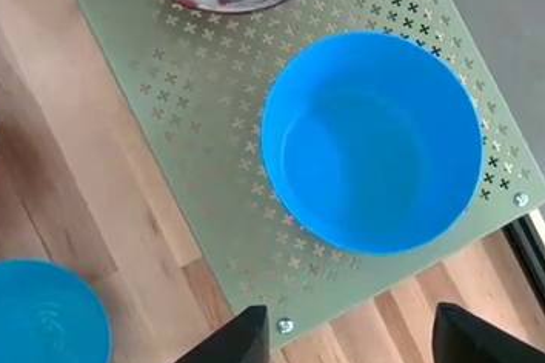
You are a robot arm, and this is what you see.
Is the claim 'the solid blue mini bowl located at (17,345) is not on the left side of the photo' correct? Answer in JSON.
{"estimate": "no"}

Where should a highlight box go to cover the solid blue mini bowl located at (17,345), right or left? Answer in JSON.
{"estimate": "left"}

